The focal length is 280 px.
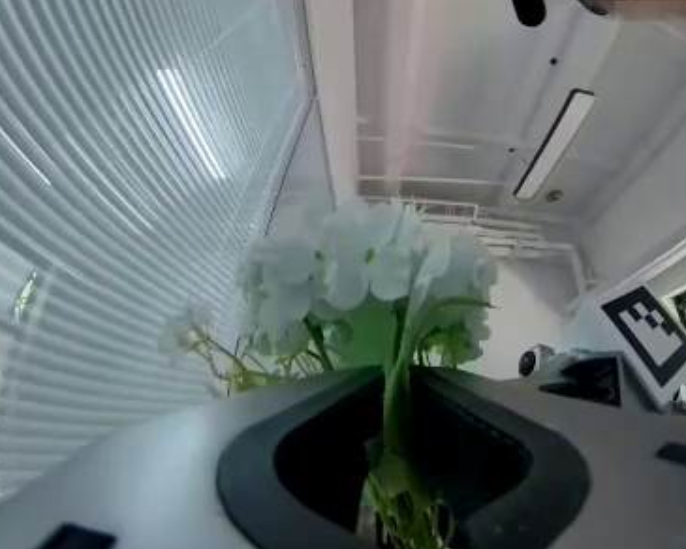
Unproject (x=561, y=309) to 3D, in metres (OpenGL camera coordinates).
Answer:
(2.738, -0.531, -2.987)

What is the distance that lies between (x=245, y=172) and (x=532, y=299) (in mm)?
3617

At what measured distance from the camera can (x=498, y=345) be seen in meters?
2.963

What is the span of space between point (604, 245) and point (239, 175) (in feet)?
12.832

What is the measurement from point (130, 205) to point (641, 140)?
3.818 m

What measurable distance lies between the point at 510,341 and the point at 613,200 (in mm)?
2164

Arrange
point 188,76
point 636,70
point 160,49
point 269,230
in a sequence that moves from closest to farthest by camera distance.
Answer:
point 160,49, point 188,76, point 269,230, point 636,70

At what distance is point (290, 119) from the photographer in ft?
3.377

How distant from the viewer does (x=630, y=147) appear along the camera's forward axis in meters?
1.848

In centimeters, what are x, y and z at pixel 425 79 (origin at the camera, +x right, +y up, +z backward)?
(66.1, 165.9, -200.0)

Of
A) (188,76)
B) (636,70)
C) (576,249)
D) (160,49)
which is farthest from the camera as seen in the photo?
(576,249)

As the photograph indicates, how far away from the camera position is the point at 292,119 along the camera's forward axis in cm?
105.0

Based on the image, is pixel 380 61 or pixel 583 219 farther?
pixel 583 219

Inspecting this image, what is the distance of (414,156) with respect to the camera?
2.840 metres

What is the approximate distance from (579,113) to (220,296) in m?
2.314

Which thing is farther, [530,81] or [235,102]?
[530,81]

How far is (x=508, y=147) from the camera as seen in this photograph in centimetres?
243.1

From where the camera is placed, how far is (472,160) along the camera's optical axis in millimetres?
2710

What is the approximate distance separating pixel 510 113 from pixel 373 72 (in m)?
1.347

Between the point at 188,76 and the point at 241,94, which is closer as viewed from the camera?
the point at 188,76

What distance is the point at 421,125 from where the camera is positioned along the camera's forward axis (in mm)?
2442

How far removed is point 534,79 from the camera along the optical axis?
67.08 inches

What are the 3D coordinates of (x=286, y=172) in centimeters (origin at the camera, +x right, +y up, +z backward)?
(-22.4, 38.6, -104.9)
